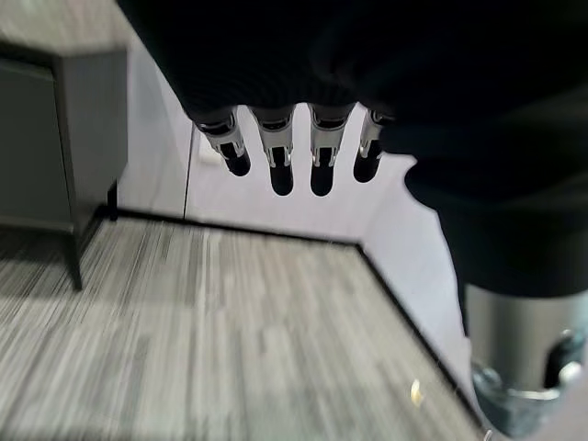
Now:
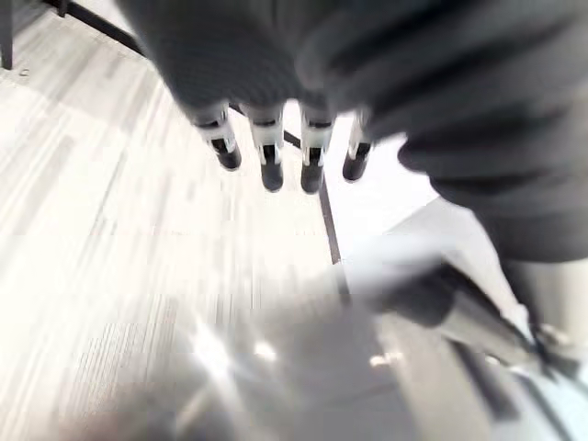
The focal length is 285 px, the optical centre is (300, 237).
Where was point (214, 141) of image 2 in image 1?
on the gripper
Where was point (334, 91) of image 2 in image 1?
on the gripper
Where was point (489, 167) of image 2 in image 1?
on the gripper
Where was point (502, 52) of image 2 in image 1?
on the gripper
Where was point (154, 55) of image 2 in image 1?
on the gripper
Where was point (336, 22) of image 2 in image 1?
on the gripper
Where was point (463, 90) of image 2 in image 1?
on the gripper
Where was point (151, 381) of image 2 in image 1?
out of view
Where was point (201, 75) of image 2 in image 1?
on the gripper
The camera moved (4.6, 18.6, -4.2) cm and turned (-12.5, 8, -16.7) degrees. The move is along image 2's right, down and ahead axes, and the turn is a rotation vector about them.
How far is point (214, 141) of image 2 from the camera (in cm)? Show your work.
Same point in image 1: it moves with the camera, so can't triangulate
Depth by eye ~ 11.1 cm
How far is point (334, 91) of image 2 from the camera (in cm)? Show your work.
Same point in image 1: it moves with the camera, so can't triangulate
Depth by eye ~ 5.8 cm
